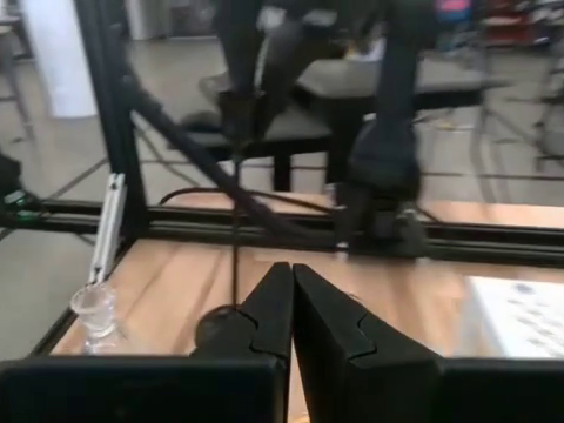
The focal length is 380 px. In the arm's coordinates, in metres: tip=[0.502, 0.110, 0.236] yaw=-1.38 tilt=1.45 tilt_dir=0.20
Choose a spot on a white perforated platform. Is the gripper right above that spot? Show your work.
White perforated platform: at (530, 319)
Spot straight below the gripper: below the image
Gap right in the image ~ 0.145 m
Gap up in the image ~ 0.079 m
Image right, in the arm's axes = (cos(yaw), sin(yaw)) = (cos(-1.38), sin(-1.38)) = (0.190, -0.982)
Image up, in the arm's axes = (-sin(yaw), cos(yaw)) = (0.982, 0.190)
Move = gap right * image right + gap up * image up = 0.145 * (0.190, -0.982) + 0.079 * (0.982, 0.190) = (0.105, -0.127) m
New position = tip + move = (0.502, 0.110) + (0.105, -0.127) = (0.607, -0.017) m
Length of the move = sqrt(0.105**2 + (-0.127)**2) = 0.165 m
Lined up (within 0.02 m)? 0.165 >= 0.02, so no
